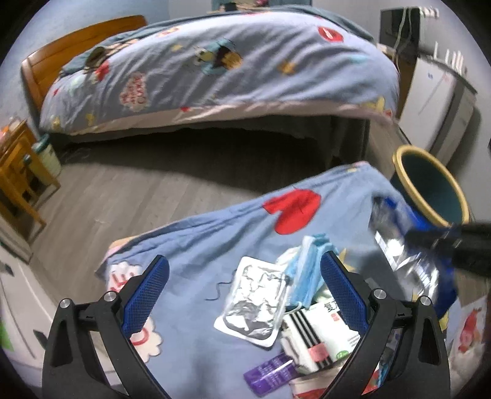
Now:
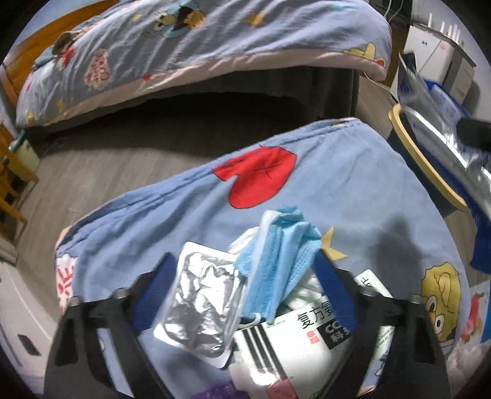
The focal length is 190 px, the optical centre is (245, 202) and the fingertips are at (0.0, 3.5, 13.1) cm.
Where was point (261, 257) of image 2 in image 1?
[305, 264]
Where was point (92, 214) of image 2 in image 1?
[156, 230]
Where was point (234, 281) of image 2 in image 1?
[282, 283]
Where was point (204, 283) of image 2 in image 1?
[261, 285]
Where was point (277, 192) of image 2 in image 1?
[307, 223]
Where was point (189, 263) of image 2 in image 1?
[248, 271]
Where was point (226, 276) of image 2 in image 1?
[276, 279]
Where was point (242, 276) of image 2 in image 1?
[287, 279]
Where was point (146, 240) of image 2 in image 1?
[211, 254]
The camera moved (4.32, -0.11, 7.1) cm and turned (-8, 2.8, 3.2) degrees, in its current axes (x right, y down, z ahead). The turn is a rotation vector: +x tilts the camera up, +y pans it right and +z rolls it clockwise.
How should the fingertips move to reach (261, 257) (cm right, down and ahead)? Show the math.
Match in image 1: (305, 264)
Lens distortion: too large to triangulate
Estimated depth ≈ 11.5 cm
Right of the camera = (x - centre x) * depth / focal length = (261 - 245) * 11.5 / 190 = 1.0 cm
Down from the camera = (y - centre y) * depth / focal length = (257 - 202) * 11.5 / 190 = 3.3 cm
Offset = (right, down, depth) - fingertips = (1.0, 3.3, 11.5) - (0.0, 3.5, 13.1) = (1.0, -0.2, -1.6) cm
Between the fingers? yes
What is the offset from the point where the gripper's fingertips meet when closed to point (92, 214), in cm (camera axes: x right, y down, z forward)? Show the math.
Match in image 1: (156, 230)
Lens distortion: too large to triangulate
Estimated depth ≈ 16.4 cm
Right of the camera ≈ -17.5 cm
Down from the camera ≈ 1.3 cm
Offset = (right, down, depth) - fingertips = (-17.5, 1.3, 16.4) - (0.0, 3.5, 13.1) = (-17.5, -2.2, 3.3) cm
Between the fingers? no
